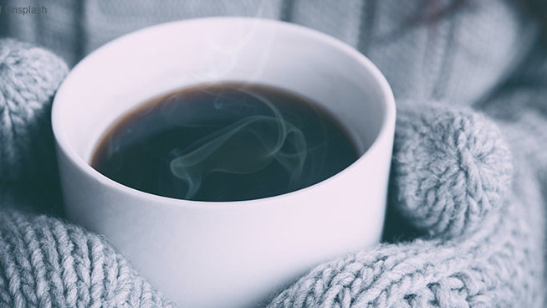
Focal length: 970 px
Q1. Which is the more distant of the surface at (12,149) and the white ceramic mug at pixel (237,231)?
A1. The surface at (12,149), I'd say.

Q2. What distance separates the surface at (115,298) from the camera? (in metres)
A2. Somewhere near 0.232 m.

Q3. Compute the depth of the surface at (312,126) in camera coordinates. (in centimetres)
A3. Maybe 28.3 cm.

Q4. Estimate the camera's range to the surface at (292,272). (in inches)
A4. Depth: 9.4 in.

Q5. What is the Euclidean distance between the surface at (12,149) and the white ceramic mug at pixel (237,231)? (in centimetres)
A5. Approximately 7.4 cm.

